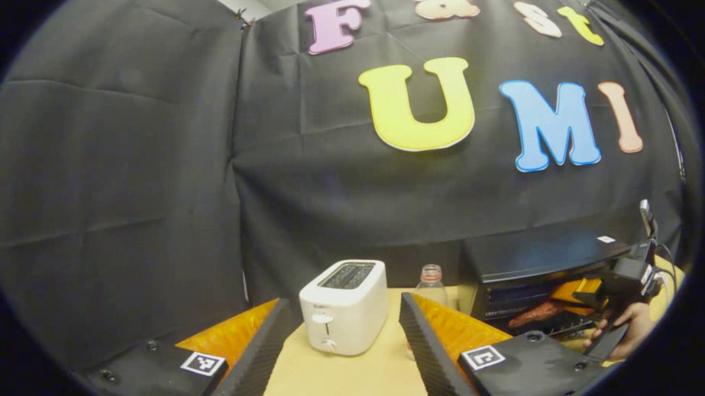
**distance camera the spot at (493, 217)
Measure in mm.**
641 millimeters.

**What distance separates the spot at (525, 216) from the camera? Measure in mm.**
609 millimeters.

**Along the viewing direction, how far away is the spot at (277, 49)? Measure in mm.**
879 millimeters.

**closer to camera: the spot at (425, 304) or the spot at (305, 37)?**
The spot at (425, 304).

**The spot at (380, 239) — depth? Measure in mm.**
727 millimeters.

